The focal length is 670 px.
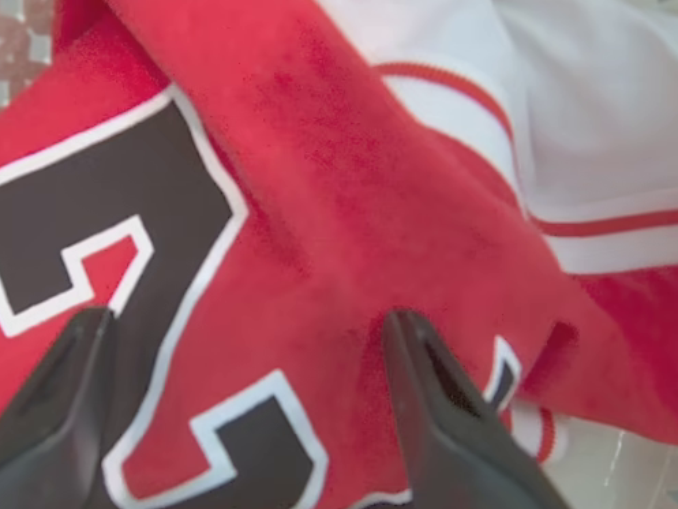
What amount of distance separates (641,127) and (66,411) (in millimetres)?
124

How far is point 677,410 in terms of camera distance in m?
0.16

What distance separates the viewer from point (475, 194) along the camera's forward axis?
0.377 feet

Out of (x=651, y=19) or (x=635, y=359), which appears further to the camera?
(x=635, y=359)

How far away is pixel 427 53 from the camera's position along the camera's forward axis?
13.0 centimetres

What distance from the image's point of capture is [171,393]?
0.322ft

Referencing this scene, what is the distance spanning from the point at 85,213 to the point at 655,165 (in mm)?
114

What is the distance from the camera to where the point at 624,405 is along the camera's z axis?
0.16 metres

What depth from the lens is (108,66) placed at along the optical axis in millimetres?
114

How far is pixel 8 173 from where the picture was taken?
10.8 centimetres

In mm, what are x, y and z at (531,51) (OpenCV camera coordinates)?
(38, -41, 145)

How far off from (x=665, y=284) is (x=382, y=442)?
0.272 feet

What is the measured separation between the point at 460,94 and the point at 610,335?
0.203ft

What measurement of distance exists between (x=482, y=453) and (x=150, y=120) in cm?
7.3

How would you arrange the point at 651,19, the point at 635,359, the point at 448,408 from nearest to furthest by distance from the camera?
the point at 448,408
the point at 651,19
the point at 635,359

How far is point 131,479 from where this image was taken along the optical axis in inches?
3.72

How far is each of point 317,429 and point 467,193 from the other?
0.149 feet

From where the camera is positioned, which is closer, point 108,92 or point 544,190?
point 108,92

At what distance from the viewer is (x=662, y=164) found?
0.15 m

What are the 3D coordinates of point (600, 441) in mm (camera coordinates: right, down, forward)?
(83, 60, 223)

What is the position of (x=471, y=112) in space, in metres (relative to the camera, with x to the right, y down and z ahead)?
(0.024, -0.026, 0.129)

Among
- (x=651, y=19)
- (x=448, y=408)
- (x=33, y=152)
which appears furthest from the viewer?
(x=651, y=19)

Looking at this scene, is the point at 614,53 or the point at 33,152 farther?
the point at 614,53
